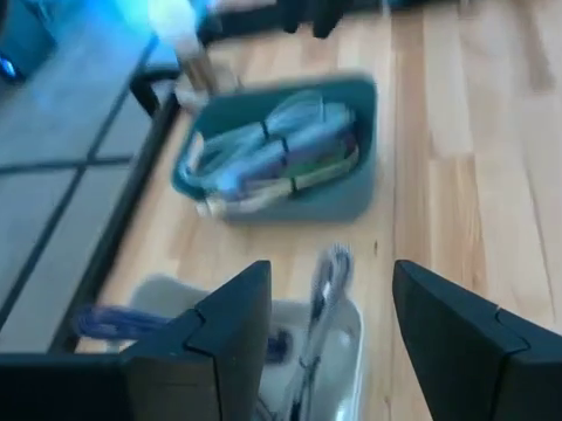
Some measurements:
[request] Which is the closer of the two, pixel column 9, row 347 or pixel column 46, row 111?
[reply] Pixel column 9, row 347 is closer to the camera.
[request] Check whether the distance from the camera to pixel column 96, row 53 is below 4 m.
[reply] yes
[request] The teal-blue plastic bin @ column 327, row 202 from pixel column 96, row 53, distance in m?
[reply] Roughly 3.269 m in a straight line.
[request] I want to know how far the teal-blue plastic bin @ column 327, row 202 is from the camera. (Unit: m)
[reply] Around 0.335 m.
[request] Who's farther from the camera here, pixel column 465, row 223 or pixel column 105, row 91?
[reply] It's pixel column 105, row 91.
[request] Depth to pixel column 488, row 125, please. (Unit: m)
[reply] About 0.392 m.
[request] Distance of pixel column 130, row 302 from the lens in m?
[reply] Roughly 0.321 m from the viewpoint.
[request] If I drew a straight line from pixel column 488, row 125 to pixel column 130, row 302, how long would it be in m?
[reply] approx 0.391 m
